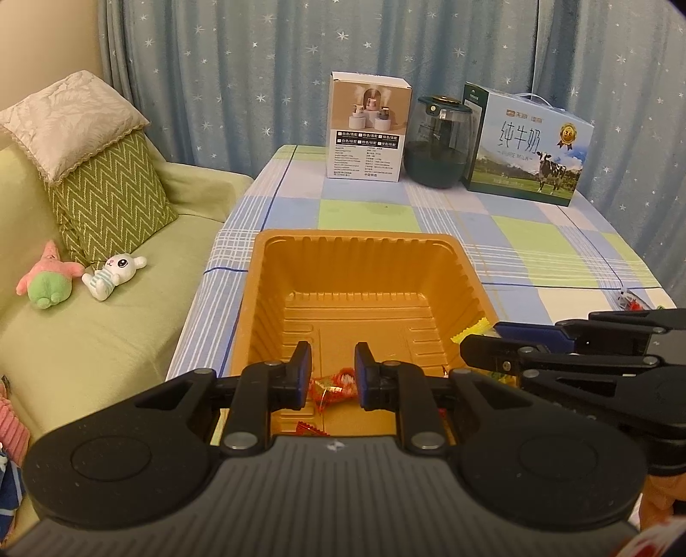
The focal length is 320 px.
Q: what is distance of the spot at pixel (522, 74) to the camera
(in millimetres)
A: 549 mm
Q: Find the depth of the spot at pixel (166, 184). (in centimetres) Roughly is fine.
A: 103 cm
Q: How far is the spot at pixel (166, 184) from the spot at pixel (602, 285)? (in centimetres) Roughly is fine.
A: 128 cm
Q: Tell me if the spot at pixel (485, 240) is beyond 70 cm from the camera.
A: no
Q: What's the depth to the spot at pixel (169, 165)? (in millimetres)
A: 1026 mm
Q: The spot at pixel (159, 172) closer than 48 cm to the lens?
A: no
